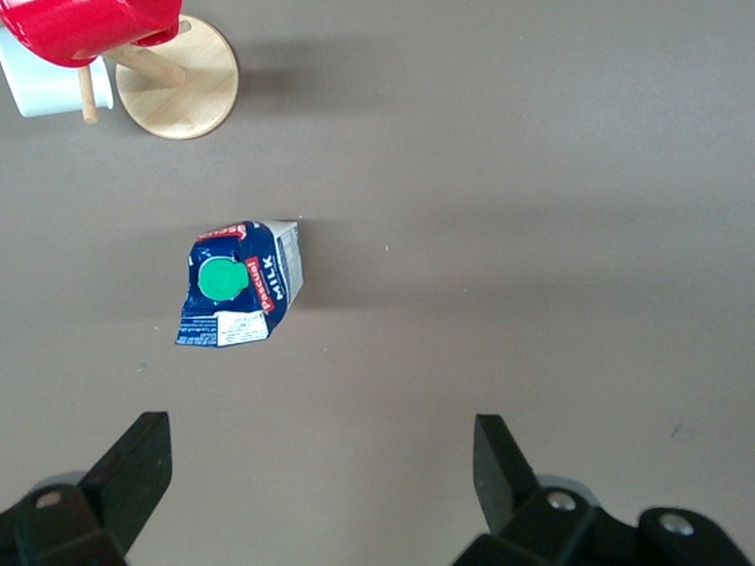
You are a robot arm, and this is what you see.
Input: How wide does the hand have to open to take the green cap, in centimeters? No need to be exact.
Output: 4 centimeters
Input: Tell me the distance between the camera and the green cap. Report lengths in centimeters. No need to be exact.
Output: 38 centimeters
